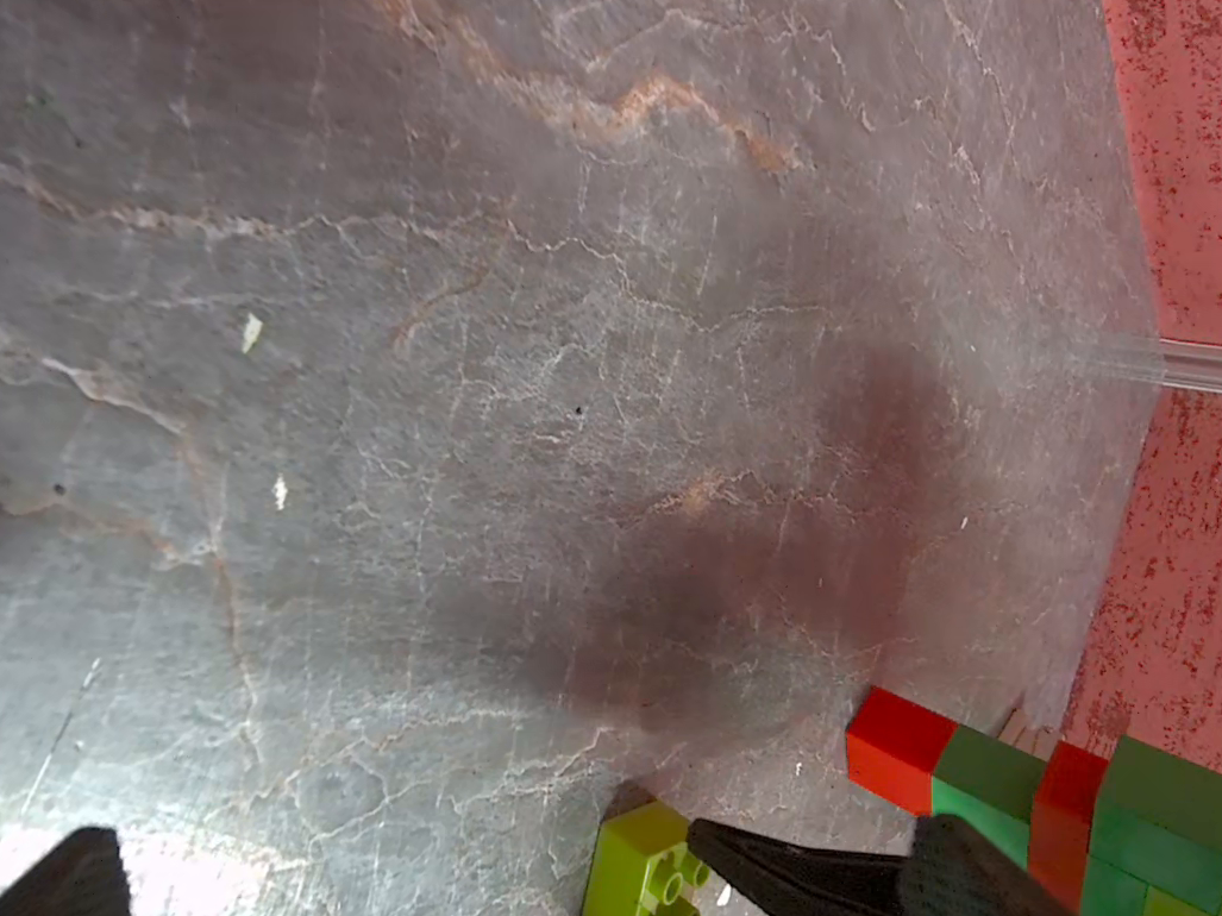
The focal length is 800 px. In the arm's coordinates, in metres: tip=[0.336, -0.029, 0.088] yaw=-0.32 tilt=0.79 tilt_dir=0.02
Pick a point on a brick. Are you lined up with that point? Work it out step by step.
Brick: at (647, 879)
Spot straight below the gripper: (233, 627)
Error right in the picture ≈ 0.110 m
Error up in the picture ≈ -0.111 m
Picture right, in the arm's axes = (cos(yaw), sin(yaw)) = (cos(-0.32), sin(-0.32)) = (0.949, -0.315)
Picture up, in the arm's axes = (-sin(yaw), cos(yaw)) = (0.315, 0.949)
Move = error right * picture right + error up * picture up = 0.110 * (0.949, -0.315) + (-0.111) * (0.315, 0.949) = (0.069, -0.140) m
New position = tip + move = (0.336, -0.029) + (0.069, -0.140) = (0.405, -0.169) m
Distance to move = sqrt(0.069^2 + (-0.140)^2) = 0.156 m
Lined up (within 0.02 m)? 0.156 >= 0.02, so no
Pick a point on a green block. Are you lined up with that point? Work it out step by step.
Green block: at (1117, 844)
Spot straight below the gripper: (233, 627)
Error right in the picture ≈ 0.275 m
Error up in the picture ≈ -0.143 m
Picture right, in the arm's axes = (cos(yaw), sin(yaw)) = (cos(-0.32), sin(-0.32)) = (0.949, -0.315)
Picture up, in the arm's axes = (-sin(yaw), cos(yaw)) = (0.315, 0.949)
Move = error right * picture right + error up * picture up = 0.275 * (0.949, -0.315) + (-0.143) * (0.315, 0.949) = (0.216, -0.222) m
New position = tip + move = (0.336, -0.029) + (0.216, -0.222) = (0.552, -0.251) m
Distance to move = sqrt(0.216^2 + (-0.222)^2) = 0.310 m
Lined up (within 0.02 m)? 0.310 >= 0.02, so no
